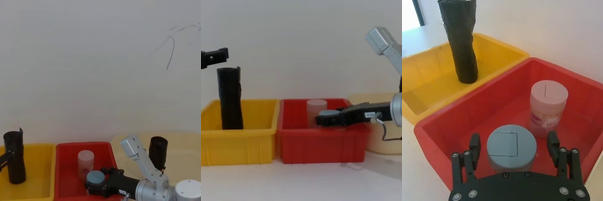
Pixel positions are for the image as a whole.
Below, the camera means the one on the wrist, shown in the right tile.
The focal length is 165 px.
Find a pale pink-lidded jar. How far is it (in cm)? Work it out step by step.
Location: (548, 106)
Edge pixels: (530, 107), (564, 107)
Apparent size = 564 - 530 = 34 px
Real size ≈ 4.6 cm
Distance = focal length × real size / apparent size = 165 × 4.6 / 34 = 22.3 cm
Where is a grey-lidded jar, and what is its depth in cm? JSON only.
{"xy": [511, 146], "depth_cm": 16.3}
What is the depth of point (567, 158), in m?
0.144
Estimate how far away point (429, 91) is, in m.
0.353
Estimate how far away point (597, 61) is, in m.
0.305
